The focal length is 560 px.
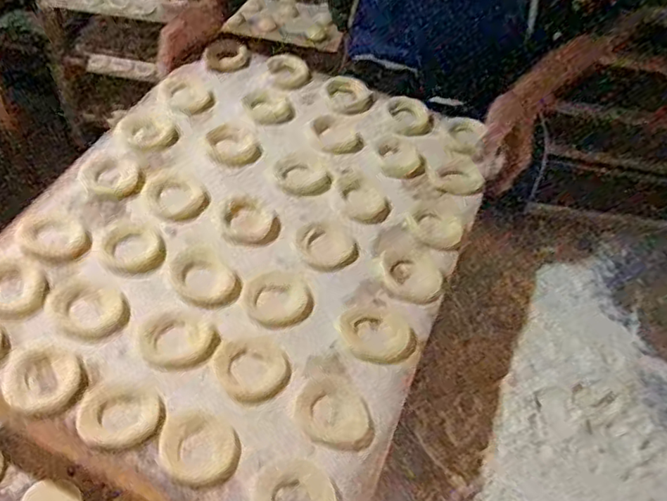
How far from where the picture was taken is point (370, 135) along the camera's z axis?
0.746 meters

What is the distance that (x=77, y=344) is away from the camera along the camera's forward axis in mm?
461

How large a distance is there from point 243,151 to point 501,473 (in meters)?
0.454

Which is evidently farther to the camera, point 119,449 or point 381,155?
point 381,155

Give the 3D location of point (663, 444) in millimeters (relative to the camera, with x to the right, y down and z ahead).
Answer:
(350, 214, 650)

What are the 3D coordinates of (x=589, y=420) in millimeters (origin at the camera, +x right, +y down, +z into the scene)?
(274, 188, 647)

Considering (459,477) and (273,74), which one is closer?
(459,477)

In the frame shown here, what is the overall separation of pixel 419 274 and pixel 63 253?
0.361 meters

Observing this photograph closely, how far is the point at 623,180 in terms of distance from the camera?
32.84 inches

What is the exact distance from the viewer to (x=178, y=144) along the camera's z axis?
66.3 centimetres

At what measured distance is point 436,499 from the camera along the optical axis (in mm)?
567

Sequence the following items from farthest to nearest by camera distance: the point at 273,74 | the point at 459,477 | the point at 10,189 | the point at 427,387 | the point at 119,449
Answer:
the point at 10,189 → the point at 273,74 → the point at 427,387 → the point at 459,477 → the point at 119,449

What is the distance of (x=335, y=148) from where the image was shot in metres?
0.714

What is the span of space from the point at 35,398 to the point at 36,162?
5.697 ft

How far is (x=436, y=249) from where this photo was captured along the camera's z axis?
633 mm

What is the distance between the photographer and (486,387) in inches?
26.10

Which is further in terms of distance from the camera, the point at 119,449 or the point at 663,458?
the point at 663,458

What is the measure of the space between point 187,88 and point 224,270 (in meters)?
0.300

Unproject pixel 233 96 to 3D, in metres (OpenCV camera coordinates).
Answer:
(-0.131, -0.193, 0.742)

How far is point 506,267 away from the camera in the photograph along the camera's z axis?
79.0 cm

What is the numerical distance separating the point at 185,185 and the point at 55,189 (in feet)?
0.457

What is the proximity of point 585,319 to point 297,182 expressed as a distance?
0.398 metres

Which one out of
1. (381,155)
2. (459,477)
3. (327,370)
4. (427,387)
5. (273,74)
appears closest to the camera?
(327,370)
